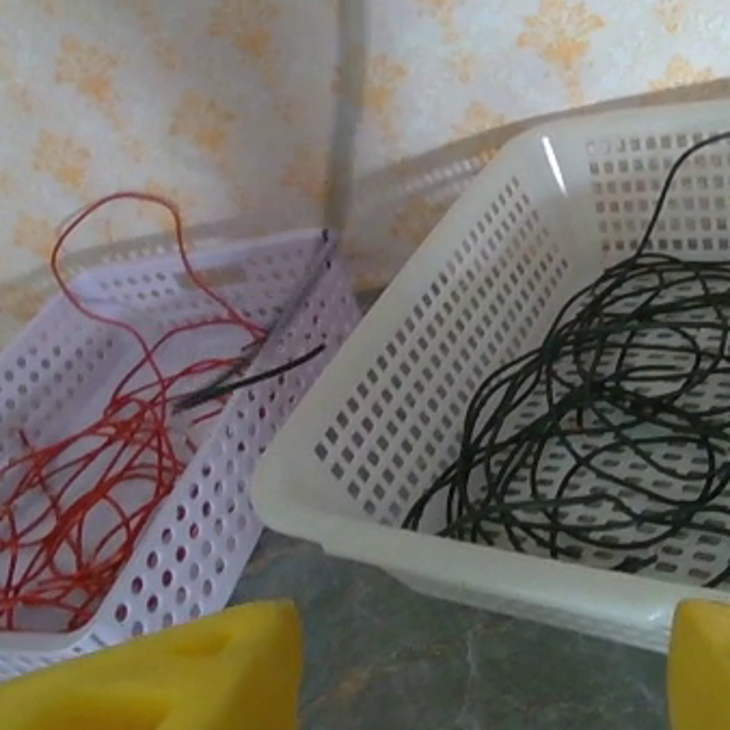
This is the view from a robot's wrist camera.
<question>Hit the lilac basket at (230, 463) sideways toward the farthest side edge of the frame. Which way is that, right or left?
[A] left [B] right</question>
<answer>[B]</answer>
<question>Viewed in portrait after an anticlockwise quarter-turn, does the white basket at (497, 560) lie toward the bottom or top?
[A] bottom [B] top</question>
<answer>[B]</answer>
